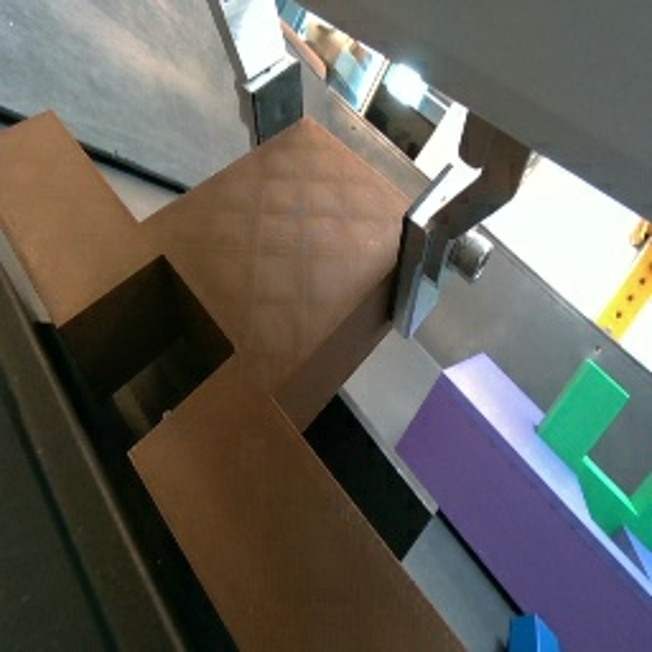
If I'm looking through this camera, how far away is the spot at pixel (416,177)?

56.4 cm.

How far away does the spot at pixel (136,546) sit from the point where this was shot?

6.9 cm.

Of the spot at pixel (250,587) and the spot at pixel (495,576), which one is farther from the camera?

The spot at pixel (495,576).

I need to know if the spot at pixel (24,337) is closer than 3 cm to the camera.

No.

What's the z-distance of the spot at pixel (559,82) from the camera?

5.7 cm.

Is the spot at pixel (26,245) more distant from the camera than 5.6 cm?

Yes.

